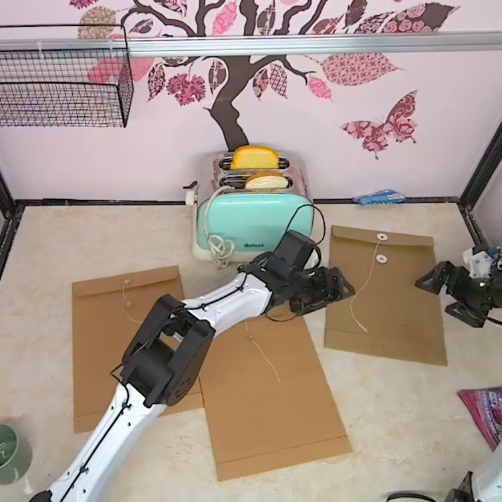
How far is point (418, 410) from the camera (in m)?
0.90
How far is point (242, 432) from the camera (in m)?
0.87
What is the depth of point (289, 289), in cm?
85.2
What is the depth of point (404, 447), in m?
0.85
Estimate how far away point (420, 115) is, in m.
1.09
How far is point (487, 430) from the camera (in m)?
0.85
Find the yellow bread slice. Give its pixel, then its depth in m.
(244, 158), 1.044 m
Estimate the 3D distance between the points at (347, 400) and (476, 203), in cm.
68.3
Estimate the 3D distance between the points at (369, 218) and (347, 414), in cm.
52.1
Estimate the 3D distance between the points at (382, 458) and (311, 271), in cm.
34.6
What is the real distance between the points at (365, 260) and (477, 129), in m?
0.40
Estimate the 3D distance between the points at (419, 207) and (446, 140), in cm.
17.8
